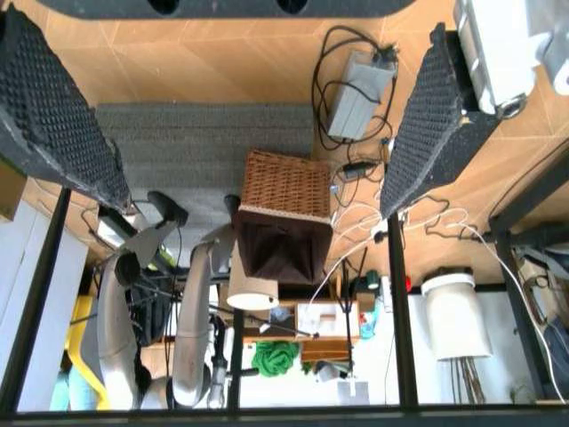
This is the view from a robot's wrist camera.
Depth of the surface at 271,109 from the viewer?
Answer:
1.00 m.
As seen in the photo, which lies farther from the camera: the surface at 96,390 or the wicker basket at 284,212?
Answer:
The surface at 96,390.
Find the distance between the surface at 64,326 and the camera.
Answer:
1.71 m.
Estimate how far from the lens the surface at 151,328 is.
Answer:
2.16 m.
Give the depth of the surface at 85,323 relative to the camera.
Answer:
1.86 m.
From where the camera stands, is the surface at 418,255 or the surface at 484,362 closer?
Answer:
The surface at 418,255.
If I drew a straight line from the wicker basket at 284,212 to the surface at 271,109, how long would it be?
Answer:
0.28 m.
